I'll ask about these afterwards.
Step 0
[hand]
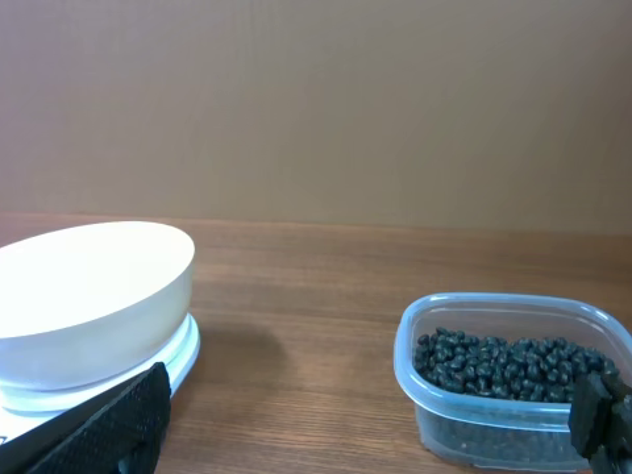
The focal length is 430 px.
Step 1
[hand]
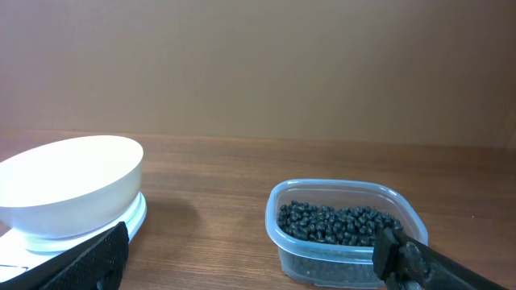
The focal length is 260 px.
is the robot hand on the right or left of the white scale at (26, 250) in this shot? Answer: right
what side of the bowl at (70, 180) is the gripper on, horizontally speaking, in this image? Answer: right
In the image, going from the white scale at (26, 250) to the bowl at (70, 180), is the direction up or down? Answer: up
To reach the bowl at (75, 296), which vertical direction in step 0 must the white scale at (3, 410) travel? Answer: up
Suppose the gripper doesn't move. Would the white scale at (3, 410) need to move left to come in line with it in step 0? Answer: nope
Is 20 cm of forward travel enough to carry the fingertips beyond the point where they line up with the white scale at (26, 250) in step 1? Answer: yep
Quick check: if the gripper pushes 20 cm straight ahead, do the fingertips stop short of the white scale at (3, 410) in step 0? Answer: nope
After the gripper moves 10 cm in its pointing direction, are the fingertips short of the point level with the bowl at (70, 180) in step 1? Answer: yep
